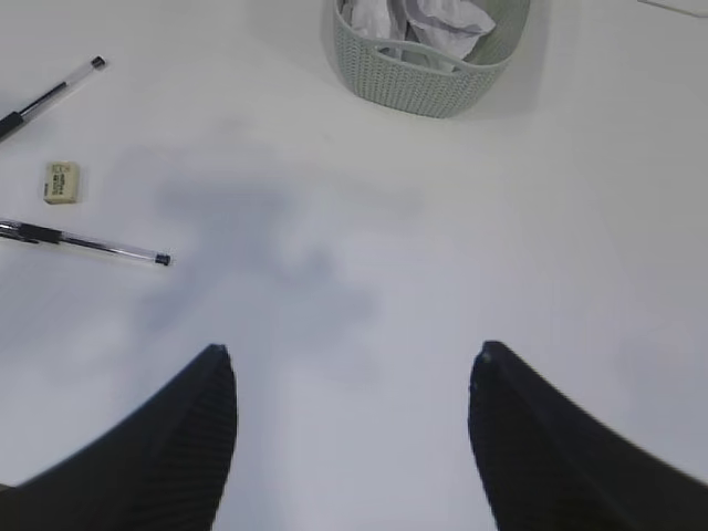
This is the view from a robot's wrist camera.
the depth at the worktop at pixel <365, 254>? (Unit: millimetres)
roughly 443 mm

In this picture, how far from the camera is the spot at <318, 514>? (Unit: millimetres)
roughly 375 mm

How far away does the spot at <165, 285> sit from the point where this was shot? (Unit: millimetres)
roughly 419 mm

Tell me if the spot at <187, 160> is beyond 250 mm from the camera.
yep

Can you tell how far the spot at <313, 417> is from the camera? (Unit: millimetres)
roughly 396 mm

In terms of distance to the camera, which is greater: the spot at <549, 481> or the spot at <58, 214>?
the spot at <58, 214>

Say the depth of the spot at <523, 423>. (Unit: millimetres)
roughly 89 mm

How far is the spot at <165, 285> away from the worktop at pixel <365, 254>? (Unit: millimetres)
roughly 158 mm

